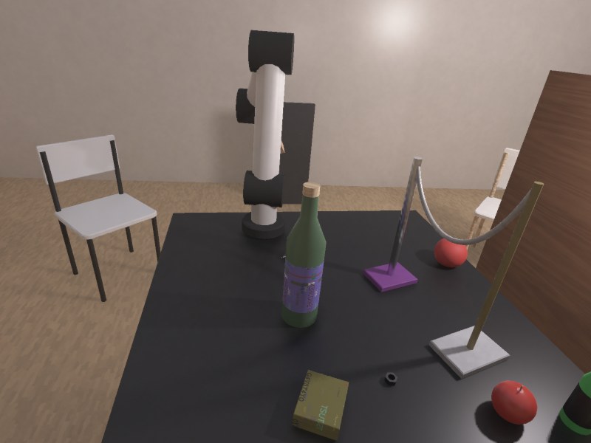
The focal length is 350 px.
Operator: the depth at the bottle near x=303, y=263?
Robot: About 65.0 centimeters
Operator: distance camera pixel x=315, y=316
Robot: About 73.4 centimeters
Operator: What's the z-distance of the box near x=320, y=404 from the camera?
Robot: About 54.4 centimeters
